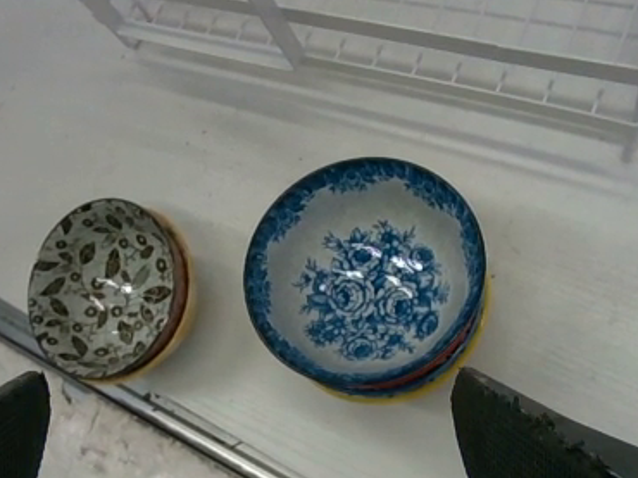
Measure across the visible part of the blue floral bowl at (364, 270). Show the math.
Real span ≈ 11.5 cm
Edge pixels: (256, 325), (475, 216)
Apparent span = √((475 − 256)² + (325 − 216)²) = 245 px
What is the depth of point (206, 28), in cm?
53.5
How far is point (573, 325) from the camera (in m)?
0.374
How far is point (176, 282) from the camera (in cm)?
40.5
